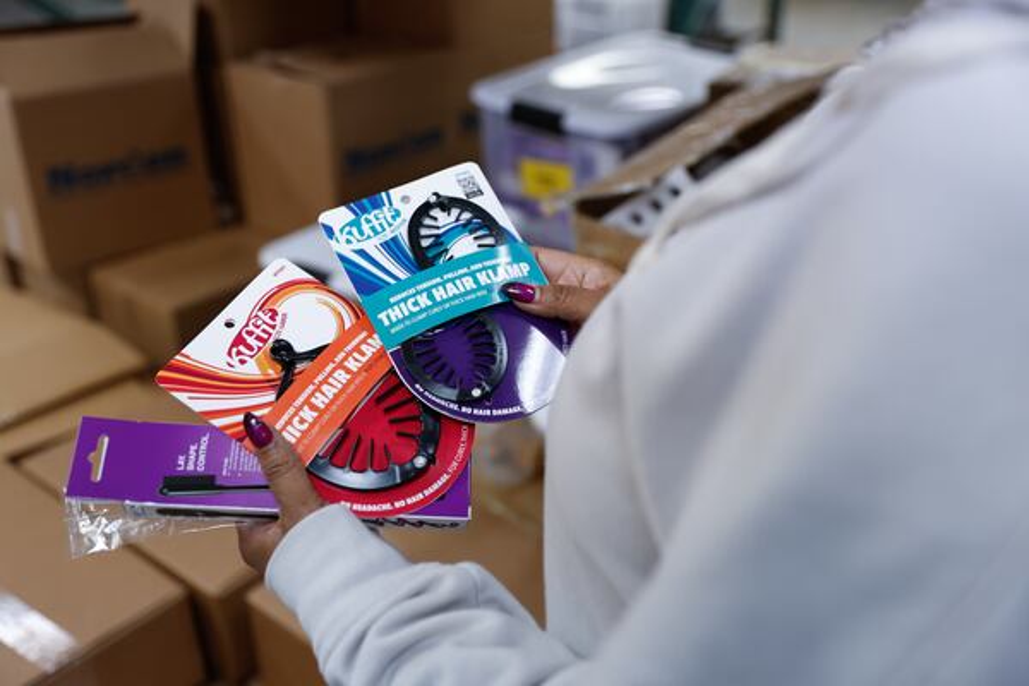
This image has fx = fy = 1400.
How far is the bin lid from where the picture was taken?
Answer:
7.0ft
